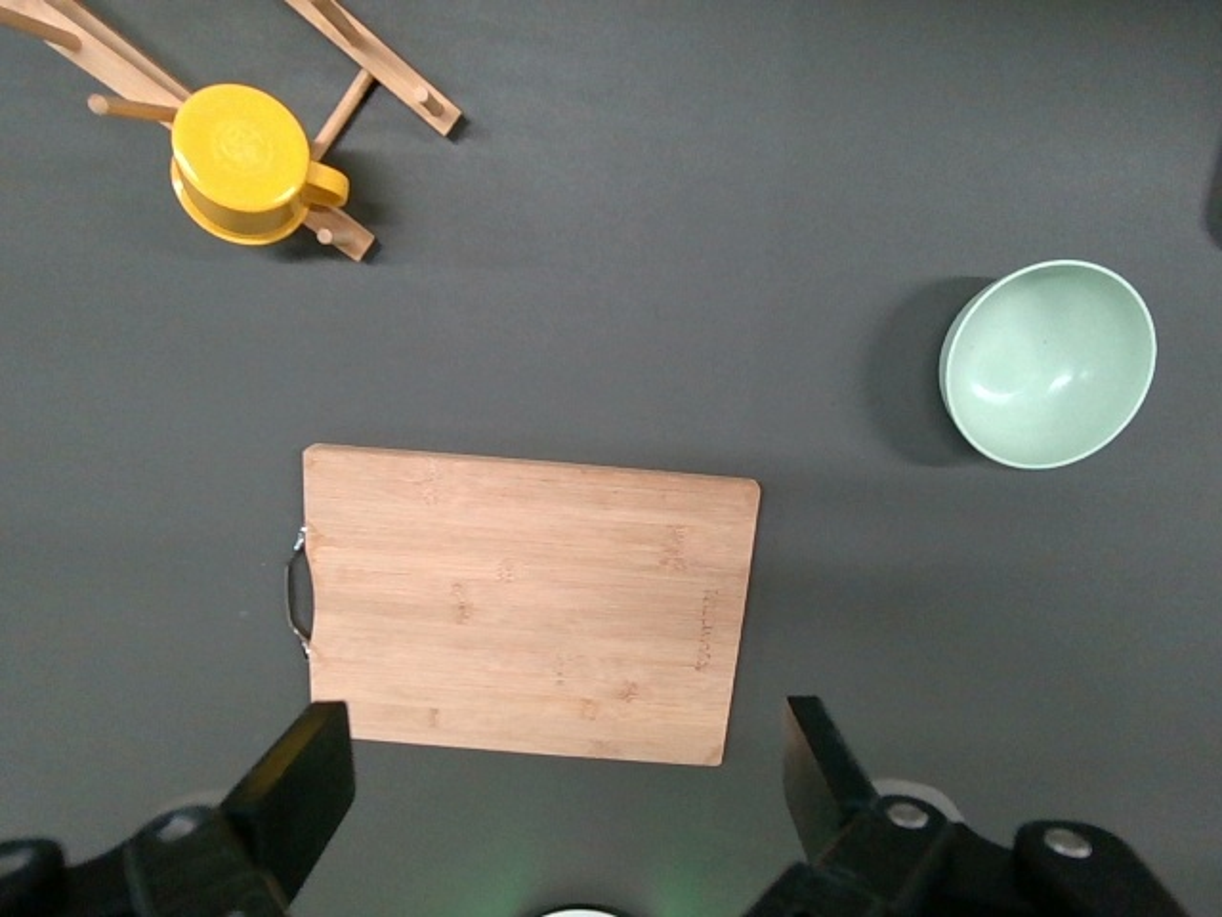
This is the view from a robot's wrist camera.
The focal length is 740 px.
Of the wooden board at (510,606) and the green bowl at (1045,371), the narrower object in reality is the green bowl.
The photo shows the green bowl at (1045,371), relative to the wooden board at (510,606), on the right.
